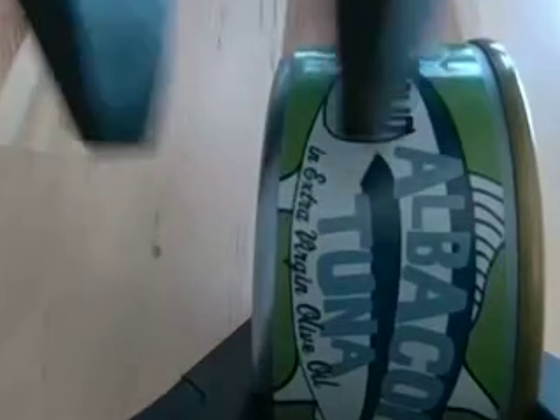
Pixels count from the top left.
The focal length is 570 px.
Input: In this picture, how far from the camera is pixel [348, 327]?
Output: About 6.8 centimetres.
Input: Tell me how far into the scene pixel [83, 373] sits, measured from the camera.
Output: About 14.4 centimetres.
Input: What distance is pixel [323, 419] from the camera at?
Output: About 6.9 centimetres.
